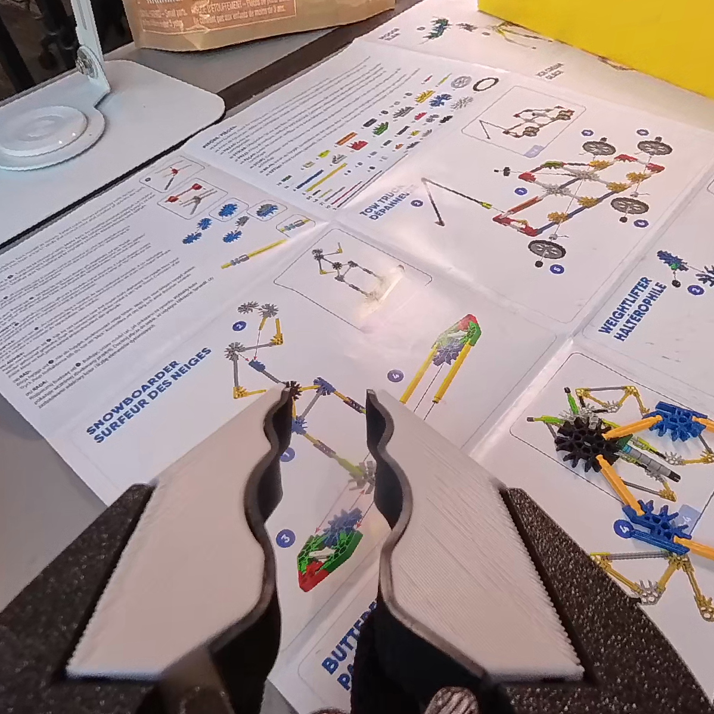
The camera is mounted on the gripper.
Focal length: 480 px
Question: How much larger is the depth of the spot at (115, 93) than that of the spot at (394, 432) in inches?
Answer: Approximately 11.9 inches

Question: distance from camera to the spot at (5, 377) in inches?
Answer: Approximately 8.8 inches

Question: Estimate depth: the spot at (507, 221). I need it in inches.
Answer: Approximately 11.1 inches

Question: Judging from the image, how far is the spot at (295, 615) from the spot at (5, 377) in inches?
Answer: Approximately 7.2 inches

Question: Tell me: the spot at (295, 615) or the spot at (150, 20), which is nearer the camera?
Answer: The spot at (295, 615)

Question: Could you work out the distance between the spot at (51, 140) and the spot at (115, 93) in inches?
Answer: Approximately 3.3 inches

